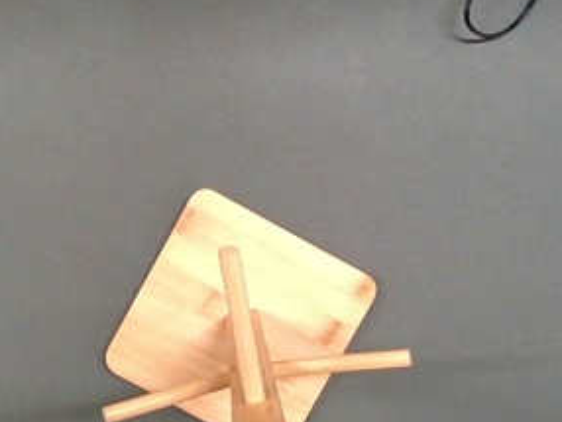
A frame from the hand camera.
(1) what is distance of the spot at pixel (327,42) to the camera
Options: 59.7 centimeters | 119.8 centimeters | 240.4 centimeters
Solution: 59.7 centimeters
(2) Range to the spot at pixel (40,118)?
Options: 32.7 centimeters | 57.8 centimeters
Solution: 57.8 centimeters
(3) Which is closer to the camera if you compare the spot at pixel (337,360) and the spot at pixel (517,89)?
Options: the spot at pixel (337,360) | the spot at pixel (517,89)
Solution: the spot at pixel (337,360)
